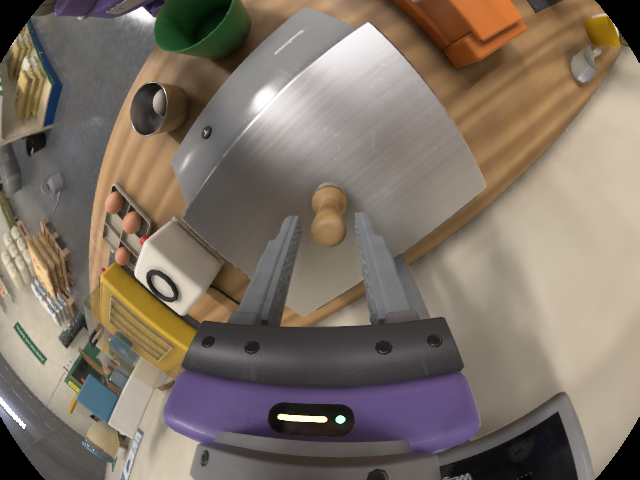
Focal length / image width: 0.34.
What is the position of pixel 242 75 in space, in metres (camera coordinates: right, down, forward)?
(-0.095, -0.201, 0.205)

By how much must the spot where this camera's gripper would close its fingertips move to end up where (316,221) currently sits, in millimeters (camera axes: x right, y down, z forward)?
(-8, 0, -16)

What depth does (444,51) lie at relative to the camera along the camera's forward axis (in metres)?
0.197

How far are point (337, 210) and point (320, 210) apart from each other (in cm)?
1.3

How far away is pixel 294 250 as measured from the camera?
0.139 metres

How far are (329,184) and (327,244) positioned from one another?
0.079 meters

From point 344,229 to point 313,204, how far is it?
2.55 inches

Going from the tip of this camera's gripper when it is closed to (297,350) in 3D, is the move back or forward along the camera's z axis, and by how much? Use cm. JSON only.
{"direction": "back", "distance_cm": 11.3}

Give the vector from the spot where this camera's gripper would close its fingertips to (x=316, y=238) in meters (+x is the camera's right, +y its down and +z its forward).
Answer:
(-0.008, 0.011, -0.012)

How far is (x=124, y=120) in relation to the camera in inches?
10.31

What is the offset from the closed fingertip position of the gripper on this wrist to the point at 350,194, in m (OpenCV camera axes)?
(0.026, -0.035, 0.057)

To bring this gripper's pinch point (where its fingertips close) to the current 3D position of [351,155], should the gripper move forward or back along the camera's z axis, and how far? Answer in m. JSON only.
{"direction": "forward", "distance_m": 0.037}

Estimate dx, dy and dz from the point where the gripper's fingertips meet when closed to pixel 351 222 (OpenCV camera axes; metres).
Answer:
(0.029, -0.007, 0.073)

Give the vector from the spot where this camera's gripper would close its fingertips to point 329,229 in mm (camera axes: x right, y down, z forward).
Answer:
(1, 5, -16)

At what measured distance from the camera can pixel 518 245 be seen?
233 millimetres

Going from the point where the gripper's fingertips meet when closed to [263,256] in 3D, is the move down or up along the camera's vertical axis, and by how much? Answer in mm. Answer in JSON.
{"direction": "down", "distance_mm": 21}

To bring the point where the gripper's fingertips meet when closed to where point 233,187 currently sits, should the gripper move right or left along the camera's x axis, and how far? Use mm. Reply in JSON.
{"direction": "left", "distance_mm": 101}

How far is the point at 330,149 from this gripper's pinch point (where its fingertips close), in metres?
0.084

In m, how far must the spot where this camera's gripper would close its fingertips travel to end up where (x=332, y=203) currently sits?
0.024

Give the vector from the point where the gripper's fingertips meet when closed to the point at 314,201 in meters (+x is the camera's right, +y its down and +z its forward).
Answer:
(-0.011, -0.024, 0.038)
